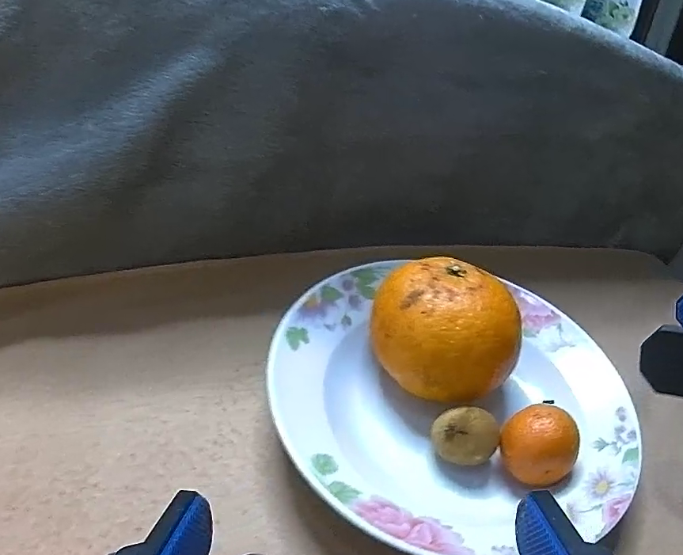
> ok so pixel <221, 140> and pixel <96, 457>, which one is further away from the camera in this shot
pixel <221, 140>
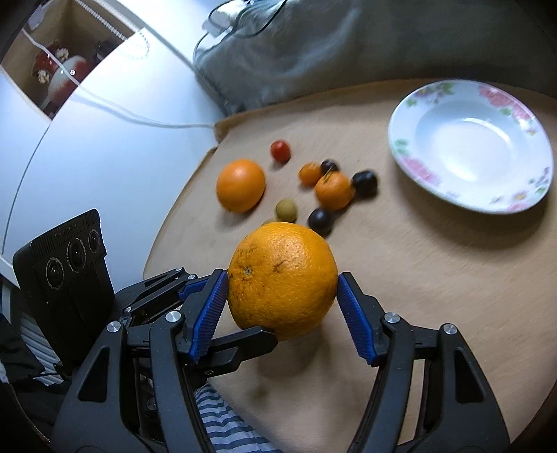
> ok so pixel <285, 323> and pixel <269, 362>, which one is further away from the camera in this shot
pixel <269, 362>
